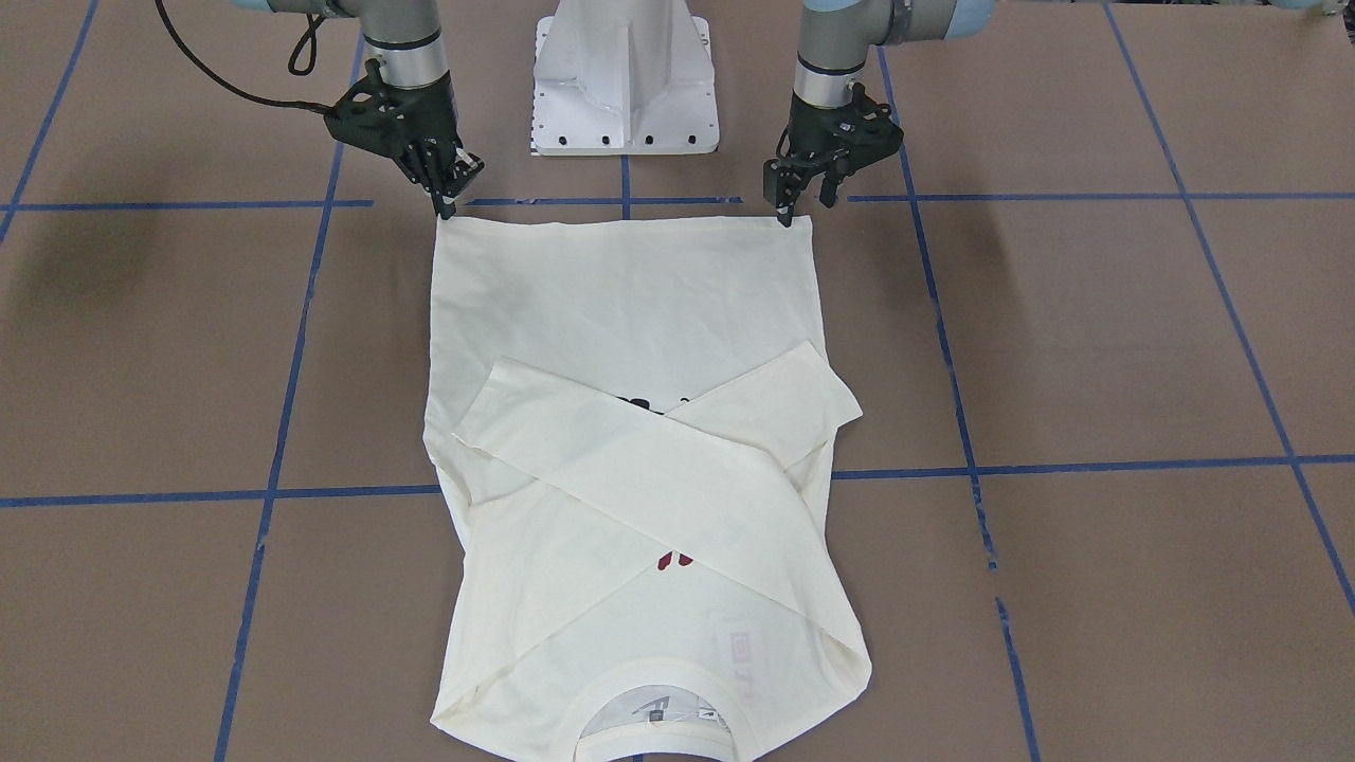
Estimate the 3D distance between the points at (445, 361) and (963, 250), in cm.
69.8
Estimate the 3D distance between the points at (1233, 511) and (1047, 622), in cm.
27.9
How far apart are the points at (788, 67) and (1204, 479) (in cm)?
79.8
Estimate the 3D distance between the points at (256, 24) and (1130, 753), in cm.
147.3
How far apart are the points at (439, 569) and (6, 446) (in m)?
0.511
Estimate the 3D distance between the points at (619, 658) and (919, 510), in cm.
37.4
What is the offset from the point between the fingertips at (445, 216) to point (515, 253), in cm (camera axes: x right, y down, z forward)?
7.6, 3.8, 4.6
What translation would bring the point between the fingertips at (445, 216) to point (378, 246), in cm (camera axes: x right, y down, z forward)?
-10.3, 2.7, 4.9
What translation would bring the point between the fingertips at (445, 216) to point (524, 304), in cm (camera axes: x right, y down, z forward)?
9.5, 10.7, 1.7
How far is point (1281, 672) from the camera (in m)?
0.783
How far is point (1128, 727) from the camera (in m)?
0.752
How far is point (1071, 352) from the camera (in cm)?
93.0
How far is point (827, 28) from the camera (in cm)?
74.4
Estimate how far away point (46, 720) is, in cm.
70.9
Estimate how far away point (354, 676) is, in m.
0.736
